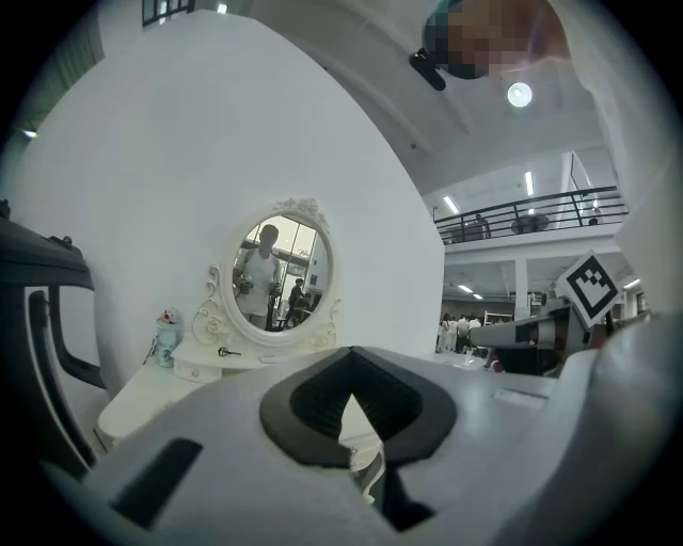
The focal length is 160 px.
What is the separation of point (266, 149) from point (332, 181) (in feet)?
1.321

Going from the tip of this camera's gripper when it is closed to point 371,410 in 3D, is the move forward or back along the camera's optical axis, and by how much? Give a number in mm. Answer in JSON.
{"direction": "back", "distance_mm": 27}

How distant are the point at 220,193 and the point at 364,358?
806 mm

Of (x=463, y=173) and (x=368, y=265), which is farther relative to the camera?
(x=463, y=173)

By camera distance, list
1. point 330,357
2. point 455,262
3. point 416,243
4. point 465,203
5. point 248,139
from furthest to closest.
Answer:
point 465,203
point 455,262
point 416,243
point 248,139
point 330,357

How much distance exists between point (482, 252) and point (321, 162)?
345.3cm

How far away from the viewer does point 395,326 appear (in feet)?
3.841

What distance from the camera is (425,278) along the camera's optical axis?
4.865ft

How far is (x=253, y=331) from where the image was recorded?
60.2 centimetres

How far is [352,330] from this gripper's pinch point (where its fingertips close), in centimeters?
86.6

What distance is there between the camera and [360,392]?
0.092m

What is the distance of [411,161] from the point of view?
3930mm

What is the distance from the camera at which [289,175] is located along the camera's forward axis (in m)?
0.726

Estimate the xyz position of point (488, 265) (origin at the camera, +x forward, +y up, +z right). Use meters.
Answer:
(2.726, 0.117, 2.960)

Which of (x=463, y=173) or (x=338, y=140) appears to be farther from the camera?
(x=463, y=173)

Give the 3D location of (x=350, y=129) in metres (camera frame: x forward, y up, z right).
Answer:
(0.996, 1.076, 0.033)

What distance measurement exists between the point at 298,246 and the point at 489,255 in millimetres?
3555

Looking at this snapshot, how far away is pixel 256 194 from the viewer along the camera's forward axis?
0.634 m

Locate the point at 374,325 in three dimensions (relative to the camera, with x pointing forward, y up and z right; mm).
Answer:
(1033, -368, 185)

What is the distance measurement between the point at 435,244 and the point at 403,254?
0.699 meters

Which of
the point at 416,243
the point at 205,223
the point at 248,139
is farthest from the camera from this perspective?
the point at 416,243

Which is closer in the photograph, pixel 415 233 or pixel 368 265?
pixel 368 265

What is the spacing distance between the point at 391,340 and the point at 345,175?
1204 millimetres

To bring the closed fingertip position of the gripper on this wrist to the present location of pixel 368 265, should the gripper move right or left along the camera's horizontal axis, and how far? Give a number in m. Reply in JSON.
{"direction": "right", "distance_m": 0.136}

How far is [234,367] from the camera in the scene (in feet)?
1.480

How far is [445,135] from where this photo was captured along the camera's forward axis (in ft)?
9.770

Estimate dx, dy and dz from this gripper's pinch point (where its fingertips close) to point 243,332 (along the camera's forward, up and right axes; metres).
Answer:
(0.468, -0.202, -0.431)
